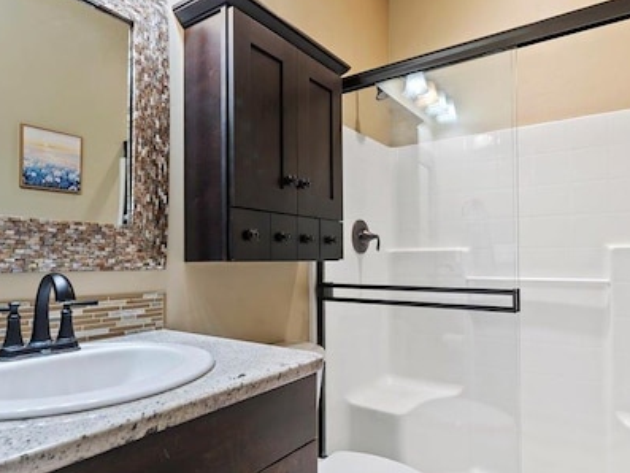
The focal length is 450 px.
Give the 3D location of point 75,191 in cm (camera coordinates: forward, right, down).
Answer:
(103, -57, -11)

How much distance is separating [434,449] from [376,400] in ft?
0.99

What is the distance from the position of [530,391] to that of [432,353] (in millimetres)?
476

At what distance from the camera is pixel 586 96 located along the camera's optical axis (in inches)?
85.6

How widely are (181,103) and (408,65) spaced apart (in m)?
0.99

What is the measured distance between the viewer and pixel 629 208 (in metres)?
2.05

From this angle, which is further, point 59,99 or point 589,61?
point 589,61

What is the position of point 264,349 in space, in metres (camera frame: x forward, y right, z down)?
(0.96, -0.11, 0.25)

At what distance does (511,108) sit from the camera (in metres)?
1.92

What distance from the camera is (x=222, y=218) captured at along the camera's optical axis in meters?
1.21

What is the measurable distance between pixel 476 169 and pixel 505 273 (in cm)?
46

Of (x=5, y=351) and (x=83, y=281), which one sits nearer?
(x=5, y=351)

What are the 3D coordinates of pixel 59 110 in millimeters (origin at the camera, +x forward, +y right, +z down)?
(1031, -608, -298)

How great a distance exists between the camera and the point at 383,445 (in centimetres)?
200

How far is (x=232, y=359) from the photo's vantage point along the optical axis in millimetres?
870

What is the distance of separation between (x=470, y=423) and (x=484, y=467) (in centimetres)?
17

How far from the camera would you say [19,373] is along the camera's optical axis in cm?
78

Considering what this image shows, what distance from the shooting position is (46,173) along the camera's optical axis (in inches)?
38.8

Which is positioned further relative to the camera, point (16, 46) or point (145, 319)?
point (145, 319)

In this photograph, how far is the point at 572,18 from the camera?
1.56 meters

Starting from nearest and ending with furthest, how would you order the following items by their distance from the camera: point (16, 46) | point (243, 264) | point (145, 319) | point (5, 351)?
1. point (5, 351)
2. point (16, 46)
3. point (145, 319)
4. point (243, 264)

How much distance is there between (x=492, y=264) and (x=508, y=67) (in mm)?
768

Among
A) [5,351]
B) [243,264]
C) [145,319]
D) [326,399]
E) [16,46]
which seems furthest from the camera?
[326,399]
